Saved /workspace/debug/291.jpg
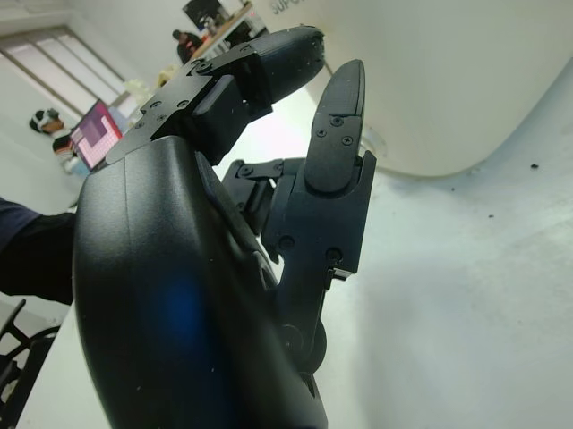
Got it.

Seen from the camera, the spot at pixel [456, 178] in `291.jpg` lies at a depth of 102 mm.
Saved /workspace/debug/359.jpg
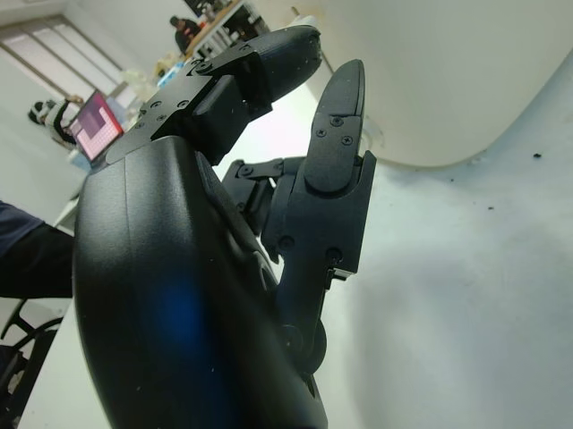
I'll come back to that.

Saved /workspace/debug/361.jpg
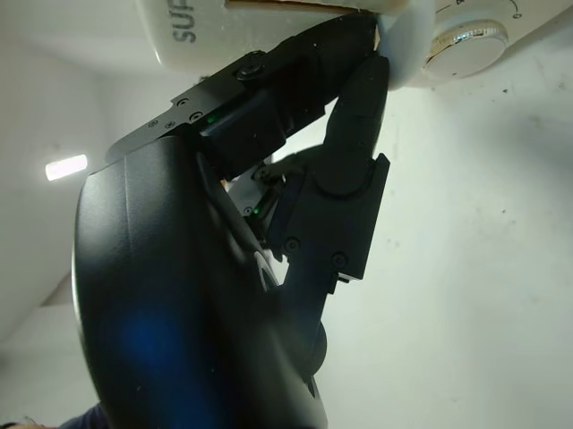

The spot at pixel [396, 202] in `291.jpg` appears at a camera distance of 111 mm.
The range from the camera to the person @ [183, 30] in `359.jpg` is 1563 mm.
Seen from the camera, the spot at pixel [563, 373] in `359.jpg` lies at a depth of 54 mm.
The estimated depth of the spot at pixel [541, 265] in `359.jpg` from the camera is 67 mm.
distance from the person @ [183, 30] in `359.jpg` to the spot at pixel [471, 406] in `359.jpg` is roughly 1955 mm
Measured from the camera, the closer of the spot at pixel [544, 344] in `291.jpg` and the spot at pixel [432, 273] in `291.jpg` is the spot at pixel [544, 344] in `291.jpg`.
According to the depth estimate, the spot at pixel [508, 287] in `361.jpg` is 153 mm from the camera.
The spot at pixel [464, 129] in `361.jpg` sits 177 mm from the camera.
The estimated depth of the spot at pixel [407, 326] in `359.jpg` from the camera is 79 mm.
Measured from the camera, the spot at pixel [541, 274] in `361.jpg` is 139 mm away.
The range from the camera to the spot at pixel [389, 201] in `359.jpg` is 107 mm.
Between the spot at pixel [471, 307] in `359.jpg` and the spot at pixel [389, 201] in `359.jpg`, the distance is 47 mm.
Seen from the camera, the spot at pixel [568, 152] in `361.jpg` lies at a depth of 127 mm.
